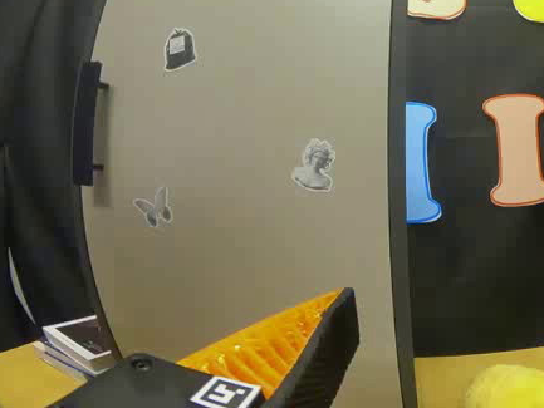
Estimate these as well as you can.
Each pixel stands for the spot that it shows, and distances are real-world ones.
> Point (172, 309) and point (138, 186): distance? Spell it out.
Sixteen centimetres.
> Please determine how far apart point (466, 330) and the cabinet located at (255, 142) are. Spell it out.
Ninety-three centimetres.
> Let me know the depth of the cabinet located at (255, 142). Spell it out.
Thirty-nine centimetres.
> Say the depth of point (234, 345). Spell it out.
Twelve centimetres.
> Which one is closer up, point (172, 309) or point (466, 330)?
Point (172, 309).
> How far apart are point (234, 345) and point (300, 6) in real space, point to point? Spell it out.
Thirty-six centimetres.
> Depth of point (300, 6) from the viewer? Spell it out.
Thirty-six centimetres.
